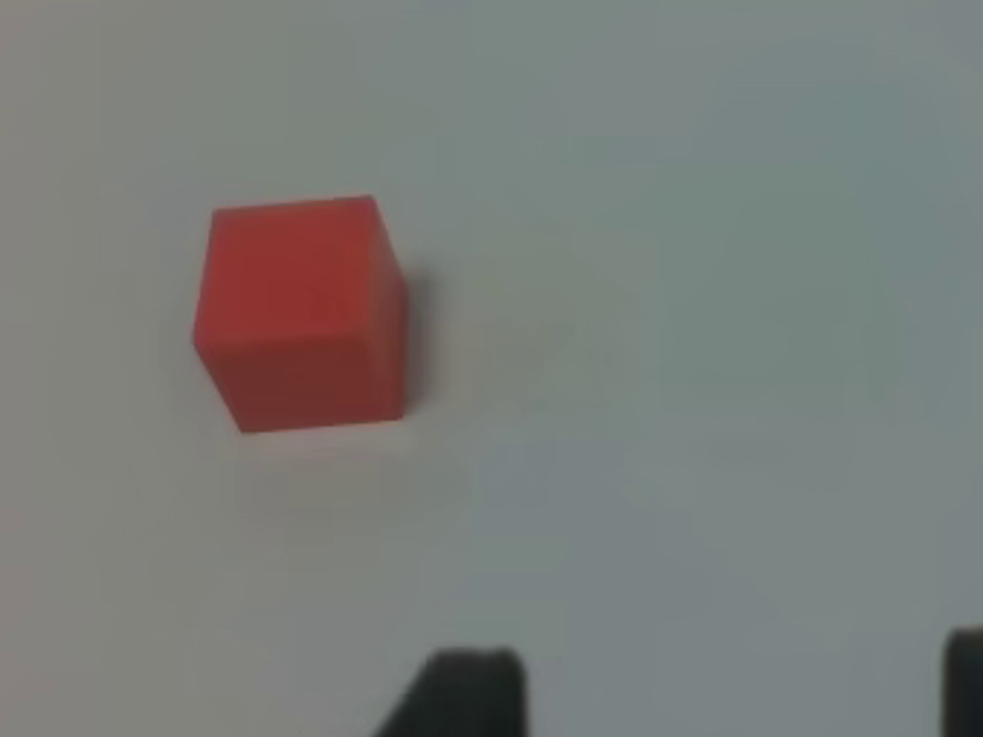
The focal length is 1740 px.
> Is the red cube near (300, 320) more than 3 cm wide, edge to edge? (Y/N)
Y
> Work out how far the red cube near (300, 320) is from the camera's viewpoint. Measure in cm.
About 37.7 cm
